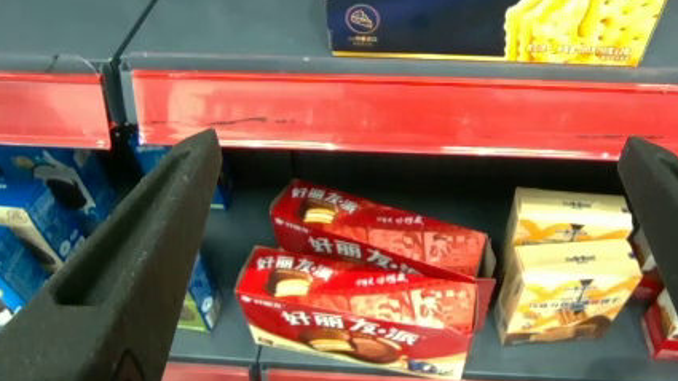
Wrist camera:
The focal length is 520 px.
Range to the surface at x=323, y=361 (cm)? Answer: 58.9 centimetres
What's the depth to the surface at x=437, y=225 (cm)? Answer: 55.1 centimetres
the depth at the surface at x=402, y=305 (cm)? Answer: 52.0 centimetres
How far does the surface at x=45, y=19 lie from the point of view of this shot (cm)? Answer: 32.0 centimetres
